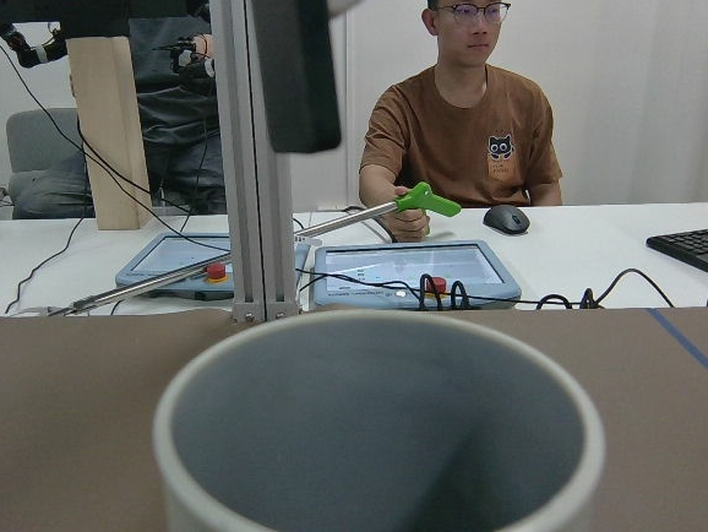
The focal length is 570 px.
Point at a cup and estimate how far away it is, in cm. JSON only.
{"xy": [325, 421], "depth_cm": 15.0}
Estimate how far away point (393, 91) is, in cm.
147.2
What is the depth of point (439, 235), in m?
1.125
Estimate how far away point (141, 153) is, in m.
1.252
